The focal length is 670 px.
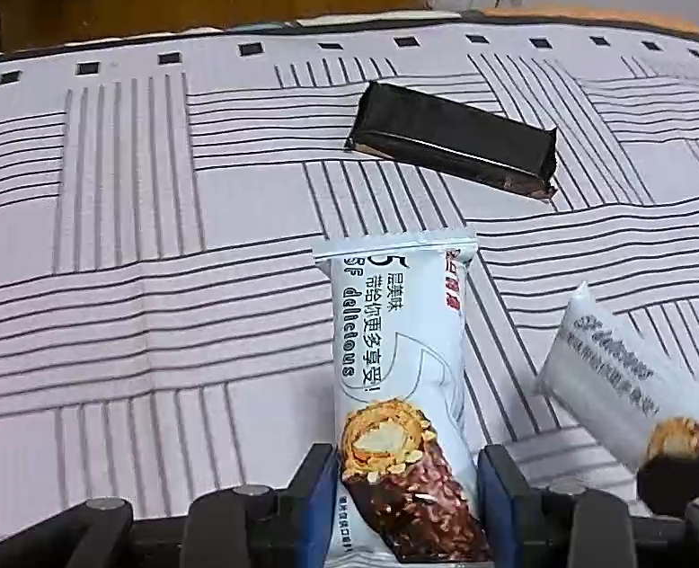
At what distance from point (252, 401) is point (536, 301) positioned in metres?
0.147

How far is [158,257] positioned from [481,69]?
257mm

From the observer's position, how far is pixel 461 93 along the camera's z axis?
0.419 metres

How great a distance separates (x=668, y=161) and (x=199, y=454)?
34.7 cm

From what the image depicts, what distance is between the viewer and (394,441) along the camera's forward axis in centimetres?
14.3

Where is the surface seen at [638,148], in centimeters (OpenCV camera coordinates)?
(19.1, -9.2, 41.4)

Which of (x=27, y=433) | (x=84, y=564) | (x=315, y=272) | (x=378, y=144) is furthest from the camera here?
(x=378, y=144)

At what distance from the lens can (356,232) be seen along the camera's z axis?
13.29 inches

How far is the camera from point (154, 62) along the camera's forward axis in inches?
16.47

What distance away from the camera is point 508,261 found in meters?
0.338

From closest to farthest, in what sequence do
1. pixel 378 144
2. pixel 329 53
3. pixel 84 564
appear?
pixel 84 564 → pixel 378 144 → pixel 329 53

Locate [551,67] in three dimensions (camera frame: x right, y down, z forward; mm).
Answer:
(146, -160, 460)

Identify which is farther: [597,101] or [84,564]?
[597,101]

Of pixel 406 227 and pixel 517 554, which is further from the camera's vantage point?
pixel 406 227

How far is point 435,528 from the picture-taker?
0.437 ft

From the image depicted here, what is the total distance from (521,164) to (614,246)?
70 mm

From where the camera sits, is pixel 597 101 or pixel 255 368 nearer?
pixel 255 368

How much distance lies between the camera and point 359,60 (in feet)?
1.413

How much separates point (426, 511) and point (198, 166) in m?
0.267

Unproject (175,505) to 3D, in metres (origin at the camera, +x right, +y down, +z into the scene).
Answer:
(-0.069, 0.085, 0.246)

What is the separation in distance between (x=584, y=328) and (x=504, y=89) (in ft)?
0.860

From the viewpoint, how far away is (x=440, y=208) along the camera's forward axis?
1.171ft

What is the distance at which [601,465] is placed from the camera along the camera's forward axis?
0.272m
